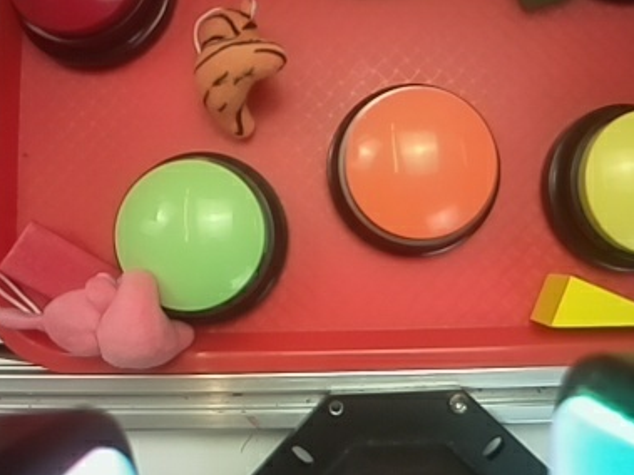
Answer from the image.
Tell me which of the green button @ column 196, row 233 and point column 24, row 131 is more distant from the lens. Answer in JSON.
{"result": "point column 24, row 131"}
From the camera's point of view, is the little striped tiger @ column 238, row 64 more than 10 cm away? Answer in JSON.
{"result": true}
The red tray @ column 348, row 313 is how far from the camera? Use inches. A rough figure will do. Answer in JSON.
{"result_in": 11}
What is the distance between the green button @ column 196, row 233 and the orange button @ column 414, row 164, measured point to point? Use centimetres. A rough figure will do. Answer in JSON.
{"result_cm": 11}
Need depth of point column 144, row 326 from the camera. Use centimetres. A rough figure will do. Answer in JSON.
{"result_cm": 25}
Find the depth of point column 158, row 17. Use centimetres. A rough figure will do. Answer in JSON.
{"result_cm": 29}
